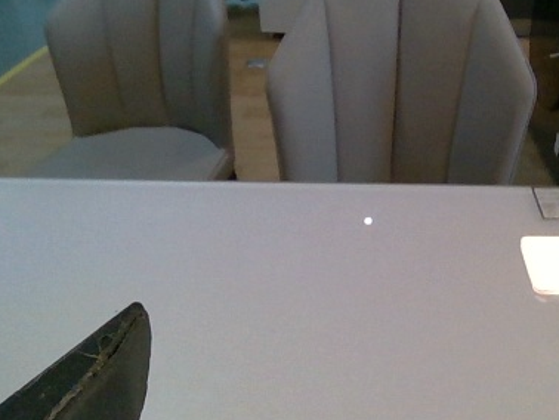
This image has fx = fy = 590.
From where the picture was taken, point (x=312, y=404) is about 52.6 centimetres away.
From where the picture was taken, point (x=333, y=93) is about 102.0 centimetres away.
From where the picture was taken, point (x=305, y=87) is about 99.3 centimetres away.
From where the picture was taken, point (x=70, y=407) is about 7.9 centimetres away.
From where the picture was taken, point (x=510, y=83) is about 90.9 centimetres away.
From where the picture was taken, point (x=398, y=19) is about 98.8 centimetres away.
